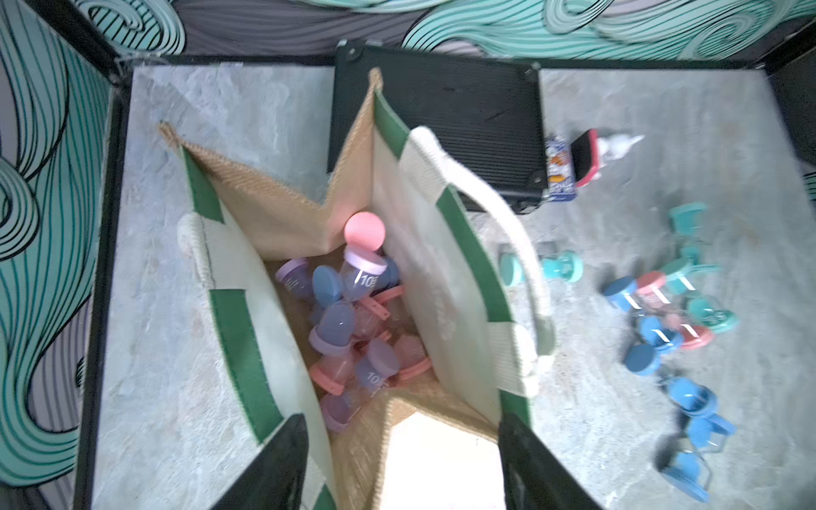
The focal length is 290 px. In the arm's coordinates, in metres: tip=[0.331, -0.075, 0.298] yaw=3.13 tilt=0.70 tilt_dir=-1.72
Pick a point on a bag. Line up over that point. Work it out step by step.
Bag: pixel (398, 177)
Going straight down, the gripper lands at: (380, 358)
Error right in the image ≈ 0.009 m
Error up in the image ≈ 0.141 m
Image right, in the arm's axes = (cos(yaw), sin(yaw)) = (cos(3.13), sin(3.13)) = (-1.000, 0.012)
Image up, in the arm's axes = (-sin(yaw), cos(yaw)) = (-0.012, -1.000)
Move = error right × image right + error up × image up = 0.009 × (-1.000, 0.012) + 0.141 × (-0.012, -1.000) = (-0.011, -0.141) m
New position = tip + move = (0.331, -0.075) + (-0.011, -0.141) = (0.320, -0.216) m
Length of the move = √((-0.011)² + (-0.141)²) = 0.141 m
Lined up to begin with (within 0.02 m)? 0.141 ≥ 0.02, so no
